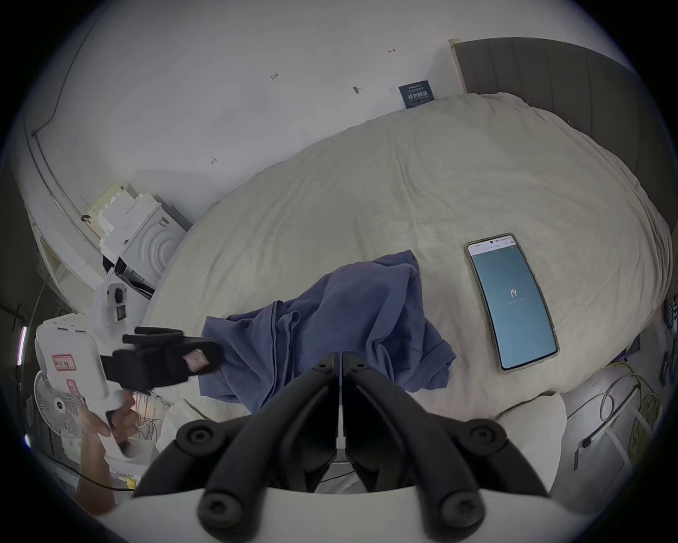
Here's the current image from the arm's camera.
Comparing the surface at 366,149 with the surface at 470,138, the object at greater depth is the surface at 366,149.
The surface at 404,248 sits 28 centimeters from the camera.
Seen from the camera, the surface at 388,121 lies at a depth of 66 centimeters.
The surface at 205,191 sits 120 centimeters from the camera.
The surface at 247,145 has a depth from the camera of 98 centimeters.
The surface at 506,314 sits 16 centimeters from the camera.
Measured point to point, the surface at 205,191 and the surface at 506,314 are 169 centimeters apart.
Between the surface at 388,121 and the surface at 366,149, the distance is 29 centimeters.
